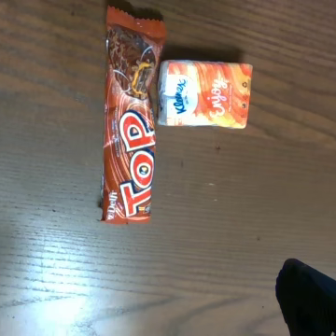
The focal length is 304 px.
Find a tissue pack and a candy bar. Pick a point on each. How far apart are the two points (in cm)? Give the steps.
Tissue pack: at (204, 94), depth ≈ 24.1 cm
Candy bar: at (129, 141), depth ≈ 24.9 cm
Offset in the image plane ≈ 7.0 cm
Depth offset = 24.9 − 24.1 = 0.8 cm
Total distance = √(offset in the image plane² + depth offset²) = √(7.0² + 0.8²) = 7.0 cm
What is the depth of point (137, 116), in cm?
24.2
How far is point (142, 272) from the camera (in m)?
0.307
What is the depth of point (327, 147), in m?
0.314
